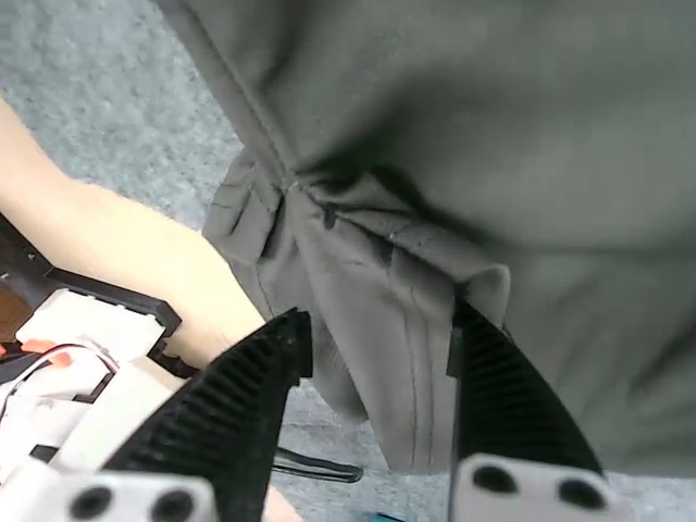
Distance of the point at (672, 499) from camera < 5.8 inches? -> no
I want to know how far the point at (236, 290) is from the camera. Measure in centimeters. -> 19.1 centimeters
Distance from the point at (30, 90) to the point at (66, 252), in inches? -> 3.0 inches
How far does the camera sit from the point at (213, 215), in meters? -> 0.157 meters
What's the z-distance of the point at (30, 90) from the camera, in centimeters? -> 15.4 centimeters
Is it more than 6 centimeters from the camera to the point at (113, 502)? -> yes
